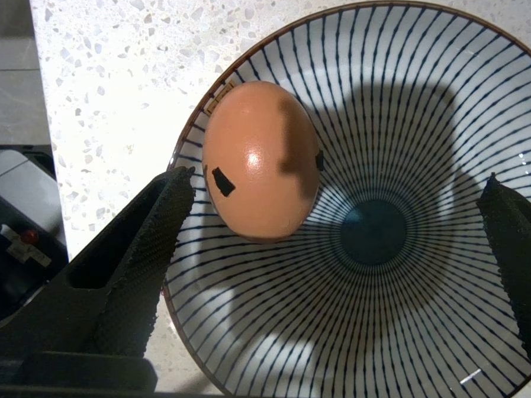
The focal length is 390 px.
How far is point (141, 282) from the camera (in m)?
0.090
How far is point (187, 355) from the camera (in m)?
0.181
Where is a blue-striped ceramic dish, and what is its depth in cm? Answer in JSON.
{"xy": [452, 110], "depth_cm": 15.6}
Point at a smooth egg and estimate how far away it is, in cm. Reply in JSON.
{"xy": [260, 160], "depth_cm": 12.1}
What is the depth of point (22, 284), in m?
0.714
